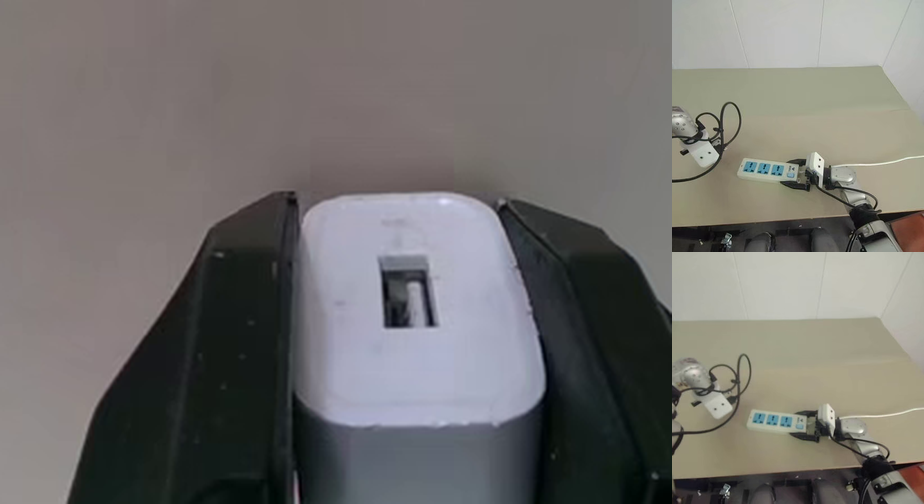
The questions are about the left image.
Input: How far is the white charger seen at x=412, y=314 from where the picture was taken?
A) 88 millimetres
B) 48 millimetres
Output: A
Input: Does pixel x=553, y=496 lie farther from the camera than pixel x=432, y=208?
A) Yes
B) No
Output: B
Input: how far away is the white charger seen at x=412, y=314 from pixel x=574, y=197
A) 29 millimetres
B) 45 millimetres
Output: A
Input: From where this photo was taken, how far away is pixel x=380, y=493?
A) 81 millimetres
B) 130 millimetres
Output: A
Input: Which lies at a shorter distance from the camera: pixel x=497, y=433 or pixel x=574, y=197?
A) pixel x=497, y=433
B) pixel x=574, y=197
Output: A
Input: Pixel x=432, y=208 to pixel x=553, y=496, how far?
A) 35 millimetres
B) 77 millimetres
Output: A
